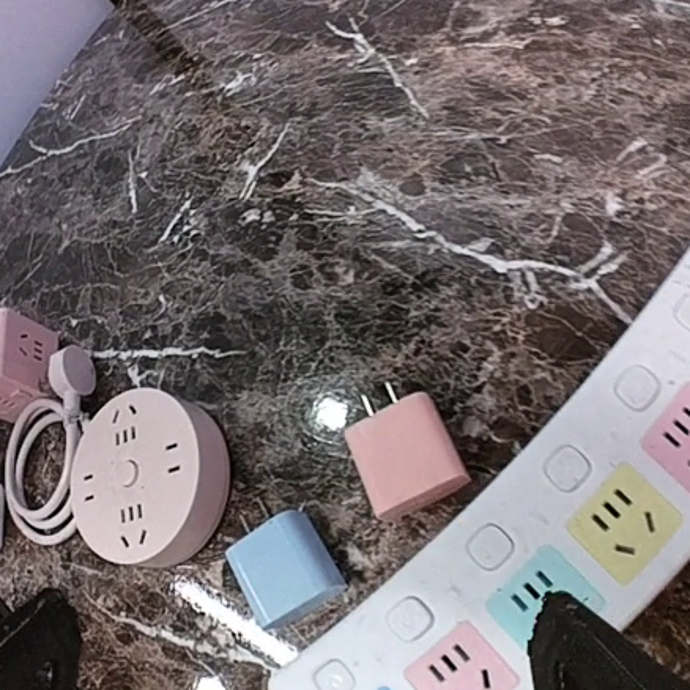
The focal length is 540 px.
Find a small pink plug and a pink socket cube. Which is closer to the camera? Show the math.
Small pink plug: pixel (408, 463), depth ≈ 21.8 cm
Pink socket cube: pixel (7, 353), depth ≈ 34.1 cm
Compare the depths: 21.8 < 34.1
Answer: small pink plug
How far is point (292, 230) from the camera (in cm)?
32.9
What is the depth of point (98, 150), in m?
0.49
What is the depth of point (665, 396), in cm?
17.5
